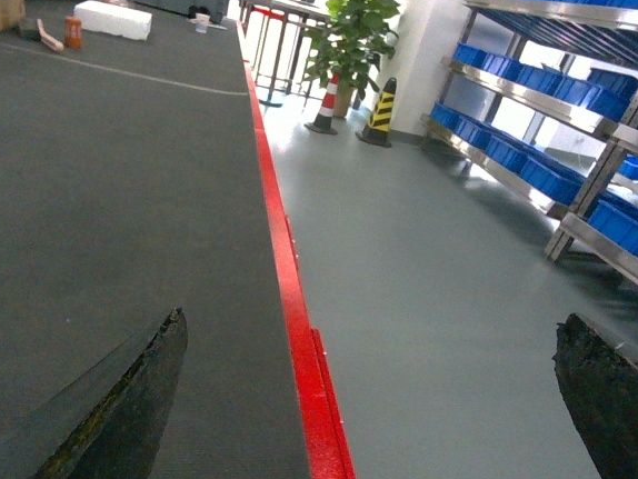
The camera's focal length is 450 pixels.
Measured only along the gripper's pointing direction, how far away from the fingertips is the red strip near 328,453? Along the tool axis, the red strip near 328,453 sits beyond the tool tip by 144 millimeters.
